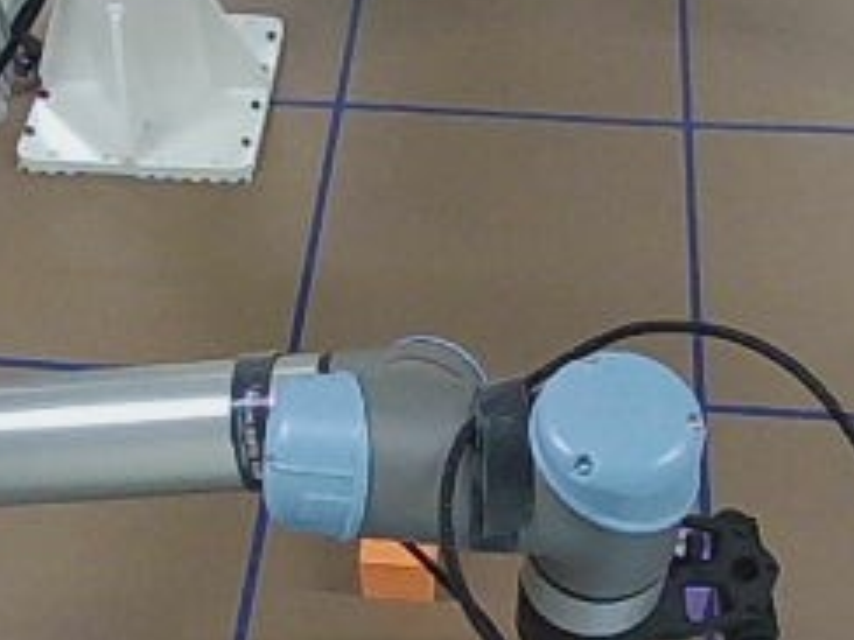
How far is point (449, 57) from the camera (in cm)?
152.5
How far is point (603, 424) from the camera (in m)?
0.546
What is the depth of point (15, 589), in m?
1.122
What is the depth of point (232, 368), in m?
0.713
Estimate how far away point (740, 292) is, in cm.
131.8
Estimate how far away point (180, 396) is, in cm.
70.2
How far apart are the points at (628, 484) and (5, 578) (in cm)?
76.3
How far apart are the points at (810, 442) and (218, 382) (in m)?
0.688
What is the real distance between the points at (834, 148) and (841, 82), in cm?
11.1
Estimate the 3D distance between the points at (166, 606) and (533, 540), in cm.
61.7
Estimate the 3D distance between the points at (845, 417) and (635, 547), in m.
0.711
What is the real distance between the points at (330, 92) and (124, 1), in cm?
27.1
